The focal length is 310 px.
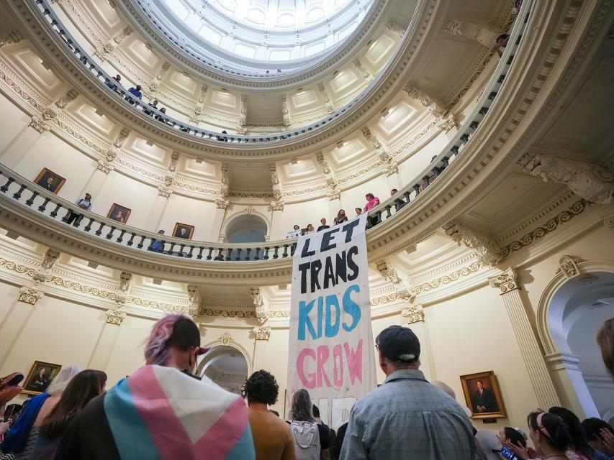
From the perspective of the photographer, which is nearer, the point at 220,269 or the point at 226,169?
the point at 220,269

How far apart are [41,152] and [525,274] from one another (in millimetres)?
13908

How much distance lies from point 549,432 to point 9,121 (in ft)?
45.3

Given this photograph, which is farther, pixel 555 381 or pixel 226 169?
pixel 226 169

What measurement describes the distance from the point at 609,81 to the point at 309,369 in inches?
247

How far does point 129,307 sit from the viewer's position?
9.66 metres

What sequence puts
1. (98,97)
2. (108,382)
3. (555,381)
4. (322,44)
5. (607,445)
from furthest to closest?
(322,44) > (98,97) > (108,382) > (555,381) > (607,445)

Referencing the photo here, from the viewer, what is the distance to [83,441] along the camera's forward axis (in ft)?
3.24

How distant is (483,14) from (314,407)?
1093 cm

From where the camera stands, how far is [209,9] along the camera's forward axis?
66.6ft

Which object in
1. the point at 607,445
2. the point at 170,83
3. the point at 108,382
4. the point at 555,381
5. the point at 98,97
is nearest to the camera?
the point at 607,445

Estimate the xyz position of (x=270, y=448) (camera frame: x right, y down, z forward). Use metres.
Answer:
(-0.25, 1.47, 2.11)

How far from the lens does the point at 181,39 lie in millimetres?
17616

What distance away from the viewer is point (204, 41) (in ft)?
62.3

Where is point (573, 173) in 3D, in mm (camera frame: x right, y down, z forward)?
(4241, -905, 5226)

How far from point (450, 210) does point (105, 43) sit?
625 inches

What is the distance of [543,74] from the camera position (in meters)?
4.73

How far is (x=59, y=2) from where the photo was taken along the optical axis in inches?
467

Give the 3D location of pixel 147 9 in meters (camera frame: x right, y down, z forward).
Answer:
(-7.66, -10.55, 14.69)

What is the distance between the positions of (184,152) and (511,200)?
11.4 meters

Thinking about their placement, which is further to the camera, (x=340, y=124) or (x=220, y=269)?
(x=340, y=124)

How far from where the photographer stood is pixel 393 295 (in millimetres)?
9046

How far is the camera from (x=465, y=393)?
22.4 feet
